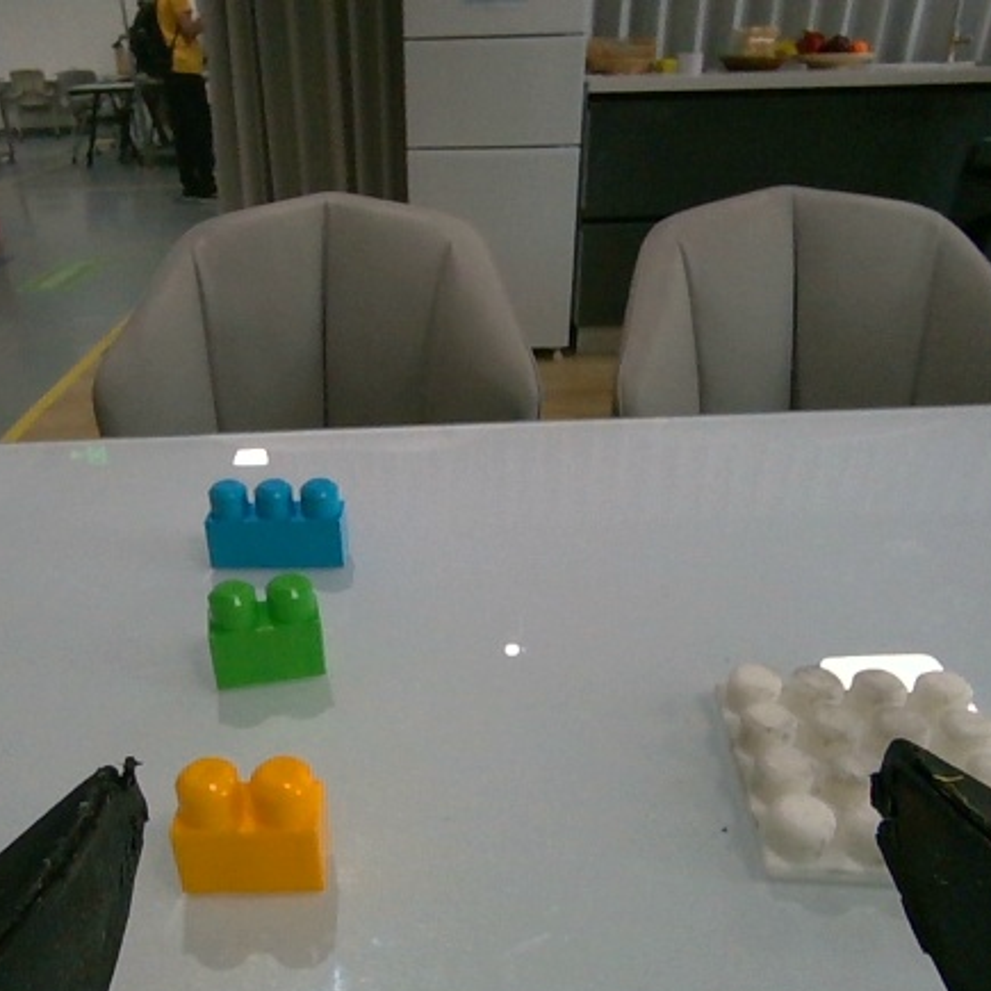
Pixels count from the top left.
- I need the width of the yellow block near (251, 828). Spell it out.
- Seven centimetres
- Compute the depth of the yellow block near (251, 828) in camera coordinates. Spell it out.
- Thirty-eight centimetres
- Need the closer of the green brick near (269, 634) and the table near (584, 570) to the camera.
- The green brick
